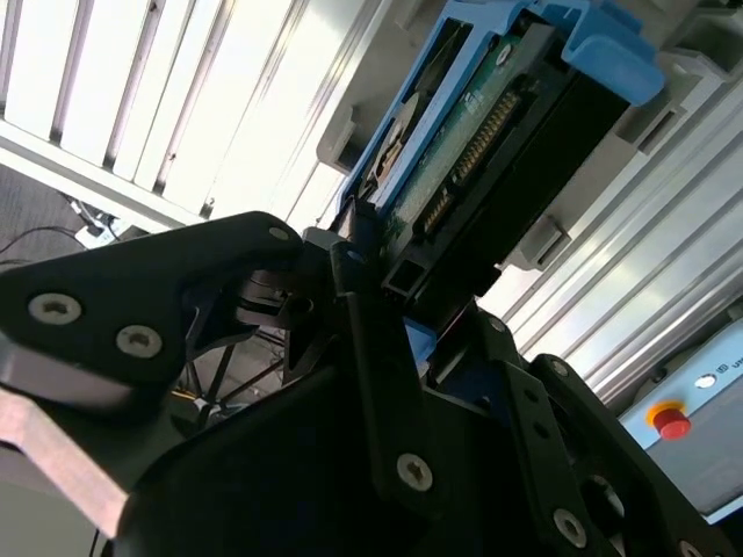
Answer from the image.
Side to side, the width of the round button is about 27 mm.
